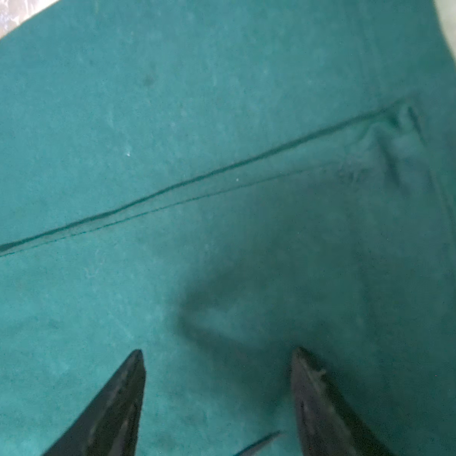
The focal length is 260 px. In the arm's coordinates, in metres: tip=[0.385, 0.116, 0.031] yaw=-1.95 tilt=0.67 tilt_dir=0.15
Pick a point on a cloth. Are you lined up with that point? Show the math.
Cloth: pixel (195, 182)
Going straight down, the gripper lands at: (227, 356)
Gap right in the picture ≈ -0.012 m
Gap up in the picture ≈ 0.070 m
Picture right, in the arm's axes = (cos(yaw), sin(yaw)) = (cos(-1.95), sin(-1.95)) = (-0.370, -0.929)
Picture up, in the arm's axes = (-sin(yaw), cos(yaw)) = (0.929, -0.370)
Move = gap right × picture right + gap up × picture up = -0.012 × (-0.370, -0.929) + 0.070 × (0.929, -0.370) = (0.069, -0.015) m
Goal = tip + move = (0.385, 0.116) + (0.069, -0.015) = (0.454, 0.101) m
Length of the move = √(0.069² + (-0.015)²) = 0.071 m
Lined up (within 0.02 m)? 0.071 ≥ 0.02, so no
